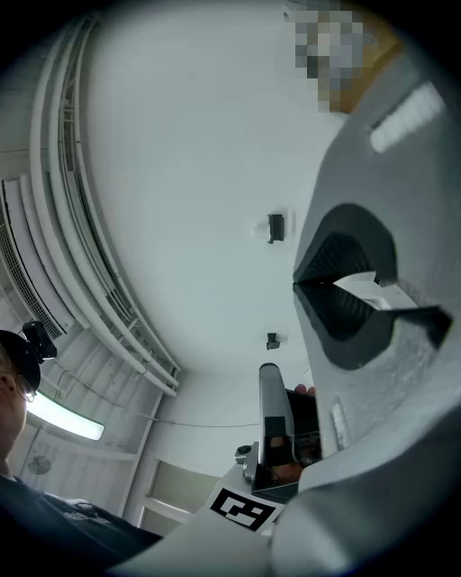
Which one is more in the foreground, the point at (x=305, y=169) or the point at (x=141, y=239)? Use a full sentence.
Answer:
Between the point at (x=305, y=169) and the point at (x=141, y=239), the one closer to the camera is the point at (x=305, y=169).
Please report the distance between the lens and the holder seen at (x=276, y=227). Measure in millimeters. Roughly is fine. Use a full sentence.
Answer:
The camera is separated from the holder seen at (x=276, y=227) by 789 mm.
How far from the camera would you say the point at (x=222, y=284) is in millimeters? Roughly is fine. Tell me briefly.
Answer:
The point at (x=222, y=284) is at a depth of 1133 mm.
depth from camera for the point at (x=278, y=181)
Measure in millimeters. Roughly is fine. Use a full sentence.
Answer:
The camera sees the point at (x=278, y=181) at a depth of 671 mm.
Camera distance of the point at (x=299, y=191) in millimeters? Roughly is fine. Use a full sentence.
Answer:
In camera coordinates, the point at (x=299, y=191) has a depth of 680 mm.
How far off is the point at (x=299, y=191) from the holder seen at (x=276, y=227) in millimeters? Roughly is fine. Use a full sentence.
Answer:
Measured in 3D, the distance from the holder seen at (x=276, y=227) to the point at (x=299, y=191) is 278 mm.
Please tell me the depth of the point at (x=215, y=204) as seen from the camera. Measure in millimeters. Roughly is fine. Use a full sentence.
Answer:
Along the camera's viewing axis, the point at (x=215, y=204) is 805 mm out.
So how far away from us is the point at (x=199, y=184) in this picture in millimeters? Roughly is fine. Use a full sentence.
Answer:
The point at (x=199, y=184) appears at a camera distance of 745 mm.
